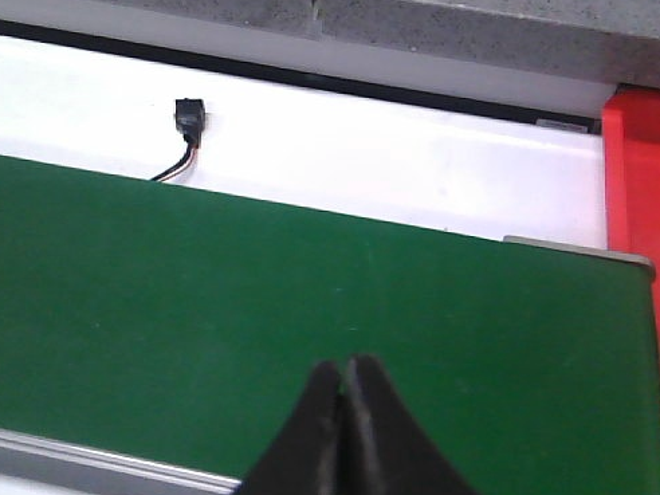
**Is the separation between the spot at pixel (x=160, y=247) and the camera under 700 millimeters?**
yes

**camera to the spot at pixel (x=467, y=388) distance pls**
The camera is 303 millimeters from the spot at pixel (x=467, y=388).

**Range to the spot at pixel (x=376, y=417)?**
Somewhere near 91 millimeters.

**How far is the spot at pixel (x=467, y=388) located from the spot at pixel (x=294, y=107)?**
My estimate is 287 millimeters.

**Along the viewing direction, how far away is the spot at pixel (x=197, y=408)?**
Its depth is about 296 millimeters.

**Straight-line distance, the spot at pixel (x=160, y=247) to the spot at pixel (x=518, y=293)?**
About 185 millimeters.

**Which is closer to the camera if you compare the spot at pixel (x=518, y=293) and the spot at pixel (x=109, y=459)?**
Looks like the spot at pixel (x=109, y=459).

